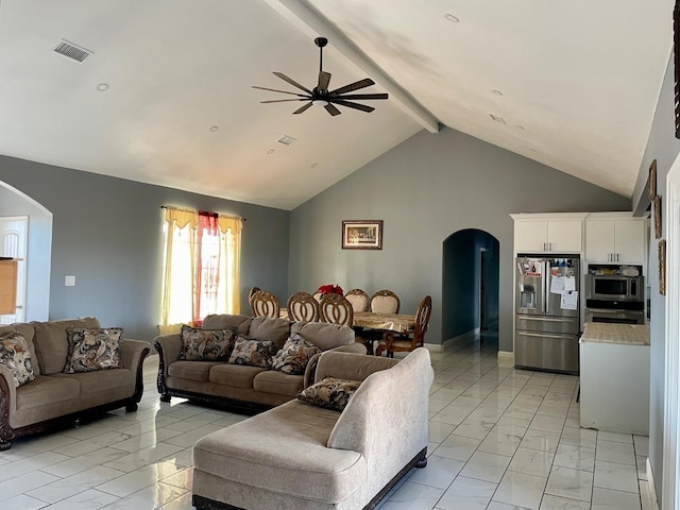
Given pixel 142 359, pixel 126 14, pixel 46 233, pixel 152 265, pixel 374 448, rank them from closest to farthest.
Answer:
pixel 374 448 < pixel 126 14 < pixel 142 359 < pixel 46 233 < pixel 152 265

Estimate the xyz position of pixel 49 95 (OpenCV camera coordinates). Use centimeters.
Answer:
(-278, -153, 476)

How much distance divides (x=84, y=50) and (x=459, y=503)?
4.67m

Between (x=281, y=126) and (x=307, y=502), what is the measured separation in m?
5.54

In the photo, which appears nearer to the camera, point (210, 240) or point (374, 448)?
point (374, 448)

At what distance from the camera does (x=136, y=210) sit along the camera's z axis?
22.8 ft

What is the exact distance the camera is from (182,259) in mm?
7695

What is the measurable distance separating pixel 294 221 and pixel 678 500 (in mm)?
8575

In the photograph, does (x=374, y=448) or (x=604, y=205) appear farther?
(x=604, y=205)

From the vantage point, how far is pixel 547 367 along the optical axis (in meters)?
7.18

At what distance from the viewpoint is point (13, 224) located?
6.39 m

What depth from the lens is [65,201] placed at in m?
6.06

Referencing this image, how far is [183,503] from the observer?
10.1ft

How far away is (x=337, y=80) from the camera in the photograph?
21.3ft

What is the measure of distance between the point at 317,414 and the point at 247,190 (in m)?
5.83

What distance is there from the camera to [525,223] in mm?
7422

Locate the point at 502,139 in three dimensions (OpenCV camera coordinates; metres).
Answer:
(2.41, -1.72, 7.42)

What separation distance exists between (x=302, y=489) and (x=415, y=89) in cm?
530

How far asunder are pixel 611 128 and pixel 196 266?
6045mm

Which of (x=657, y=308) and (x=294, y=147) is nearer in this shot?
(x=657, y=308)

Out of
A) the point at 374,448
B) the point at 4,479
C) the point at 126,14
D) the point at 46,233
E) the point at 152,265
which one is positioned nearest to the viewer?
the point at 374,448

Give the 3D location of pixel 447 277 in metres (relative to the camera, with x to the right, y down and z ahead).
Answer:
(1.98, 0.42, 9.12)

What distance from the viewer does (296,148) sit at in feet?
25.9
